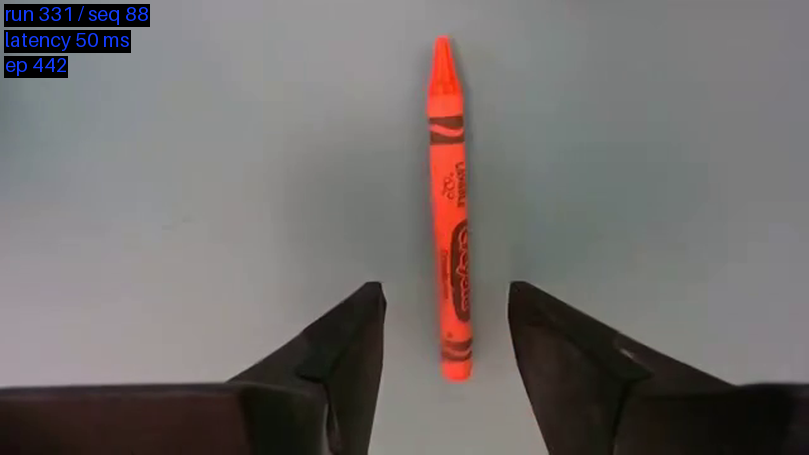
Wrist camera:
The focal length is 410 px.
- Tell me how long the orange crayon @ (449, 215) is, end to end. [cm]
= 9.0
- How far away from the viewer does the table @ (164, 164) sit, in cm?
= 11.2
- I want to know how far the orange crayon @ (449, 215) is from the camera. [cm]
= 10.3
